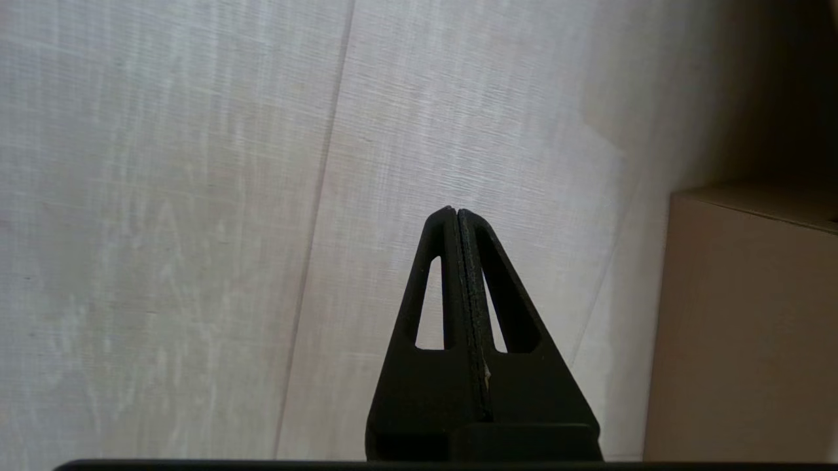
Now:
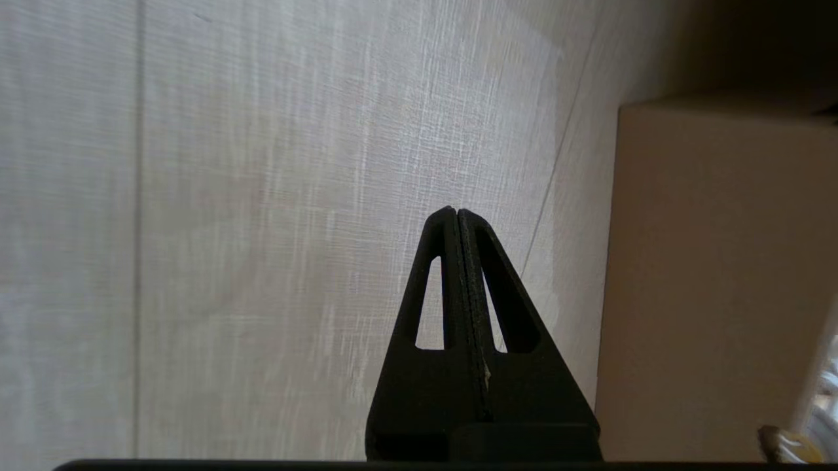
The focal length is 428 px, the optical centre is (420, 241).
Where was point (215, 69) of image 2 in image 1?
[371, 173]
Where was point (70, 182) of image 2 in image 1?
[267, 251]
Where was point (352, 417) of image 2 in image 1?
hidden
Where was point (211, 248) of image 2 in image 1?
[351, 300]
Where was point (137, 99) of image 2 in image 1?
[318, 194]
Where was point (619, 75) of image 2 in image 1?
[671, 169]
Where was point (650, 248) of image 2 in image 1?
[696, 313]
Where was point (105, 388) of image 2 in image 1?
[265, 402]
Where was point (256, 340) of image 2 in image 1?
[373, 371]
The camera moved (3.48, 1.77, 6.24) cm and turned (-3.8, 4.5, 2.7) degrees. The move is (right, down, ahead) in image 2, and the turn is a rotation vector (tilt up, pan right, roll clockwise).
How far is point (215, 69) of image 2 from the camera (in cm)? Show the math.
Match in image 1: (371, 173)
Lens distortion: small
With the camera's turn undone = (371, 173) rotated by (3.8, -4.5, -2.7) degrees = (332, 146)
Parallax in x = 332 - 215 = 117 px
Pixels from centre = 332 - 420 = -88 px
Depth = (focal length * move right - pixels from centre * move ahead) / parallax = (428 * 3.48 - (-88) * 6.24) / 117 = (1489.44 - (-549.12)) / 117 = 2038.56 / 117 = 17.4 cm
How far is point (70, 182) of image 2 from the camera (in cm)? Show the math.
Match in image 1: (267, 251)
Lens distortion: small
With the camera's turn undone = (267, 251) rotated by (3.8, -4.5, -2.7) degrees = (228, 231)
Parallax in x = 228 - 70 = 158 px
Pixels from centre = 228 - 420 = -192 px
Depth = (focal length * move right - pixels from centre * move ahead) / parallax = (428 * 3.48 - (-192) * 6.24) / 158 = (1489.44 - (-1198.08)) / 158 = 2687.52 / 158 = 17.0 cm
